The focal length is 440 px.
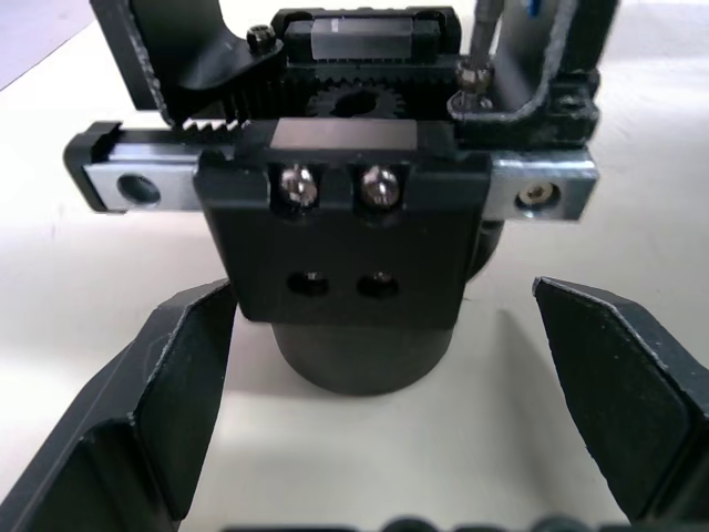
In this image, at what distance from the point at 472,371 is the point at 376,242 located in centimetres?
5.8

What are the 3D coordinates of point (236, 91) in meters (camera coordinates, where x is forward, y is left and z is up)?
(0.072, 0.019, 0.029)

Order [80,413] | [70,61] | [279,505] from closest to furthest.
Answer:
[80,413], [279,505], [70,61]

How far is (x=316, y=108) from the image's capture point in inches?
2.76

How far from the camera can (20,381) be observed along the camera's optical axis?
0.339 ft

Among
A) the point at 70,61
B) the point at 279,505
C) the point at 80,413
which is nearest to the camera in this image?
the point at 80,413

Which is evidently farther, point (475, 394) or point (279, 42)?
point (475, 394)

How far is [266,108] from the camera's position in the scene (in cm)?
7.7

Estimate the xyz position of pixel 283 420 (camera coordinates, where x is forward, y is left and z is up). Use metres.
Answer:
(0.096, 0.016, -0.035)

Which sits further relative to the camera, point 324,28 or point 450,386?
point 450,386

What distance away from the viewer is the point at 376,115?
0.224 ft

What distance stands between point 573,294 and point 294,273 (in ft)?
0.179

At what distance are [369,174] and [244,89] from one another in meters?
0.034

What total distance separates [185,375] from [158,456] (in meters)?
0.013

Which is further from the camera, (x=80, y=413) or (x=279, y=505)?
(x=279, y=505)

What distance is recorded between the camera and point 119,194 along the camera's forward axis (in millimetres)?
65

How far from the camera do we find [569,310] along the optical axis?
0.083m

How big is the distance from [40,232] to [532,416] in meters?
0.155

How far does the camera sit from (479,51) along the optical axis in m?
0.061

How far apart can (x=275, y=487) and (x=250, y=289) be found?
0.155 feet

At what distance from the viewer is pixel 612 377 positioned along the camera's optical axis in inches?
2.77

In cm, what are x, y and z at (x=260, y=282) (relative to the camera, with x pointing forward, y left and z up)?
(6.3, 1.3, -0.3)

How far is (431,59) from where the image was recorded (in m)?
0.077
